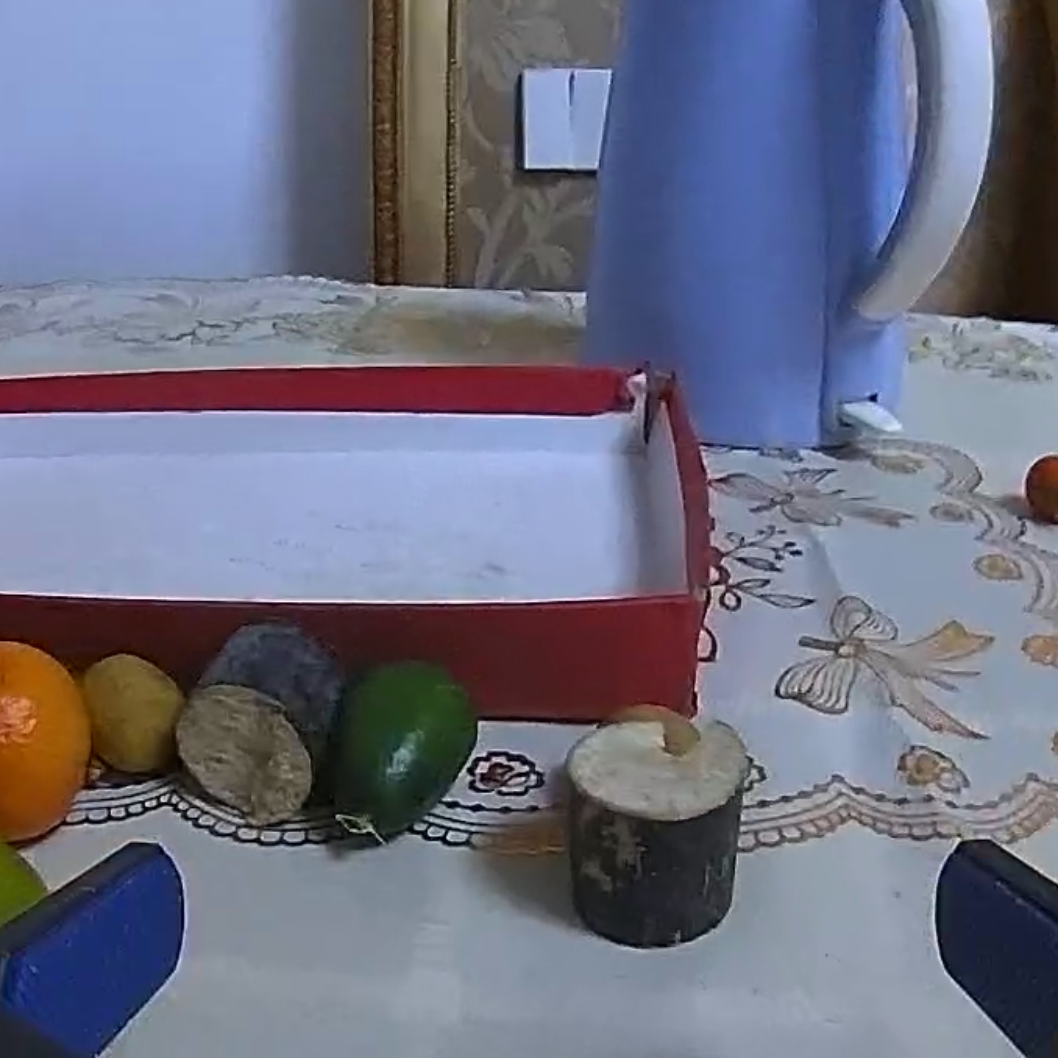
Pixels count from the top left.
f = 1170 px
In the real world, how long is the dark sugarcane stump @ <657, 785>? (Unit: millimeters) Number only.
47

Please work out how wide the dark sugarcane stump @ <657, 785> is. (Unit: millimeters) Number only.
32

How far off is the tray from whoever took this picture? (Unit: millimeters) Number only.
395

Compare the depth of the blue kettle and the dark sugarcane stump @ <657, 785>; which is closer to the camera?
dark sugarcane stump

